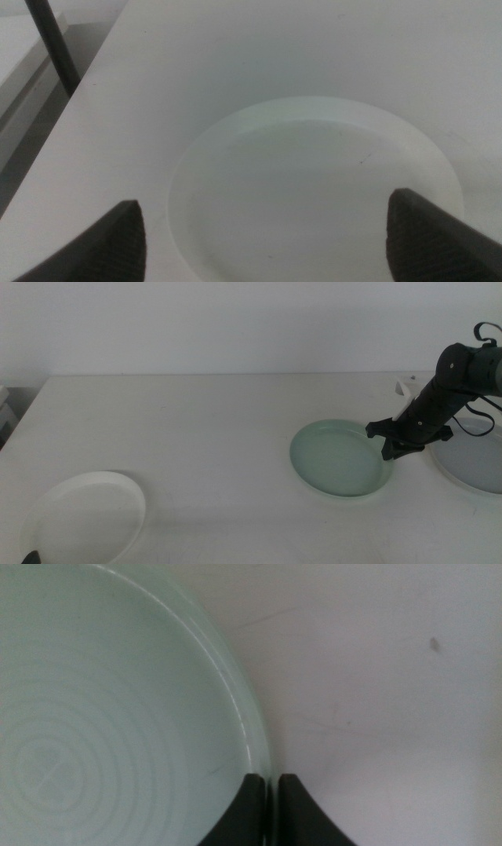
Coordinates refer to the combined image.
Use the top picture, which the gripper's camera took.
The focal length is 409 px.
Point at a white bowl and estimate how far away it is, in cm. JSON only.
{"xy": [318, 183], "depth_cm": 28.5}
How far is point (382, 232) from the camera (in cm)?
24.8
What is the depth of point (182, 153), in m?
0.332
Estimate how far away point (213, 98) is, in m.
0.390
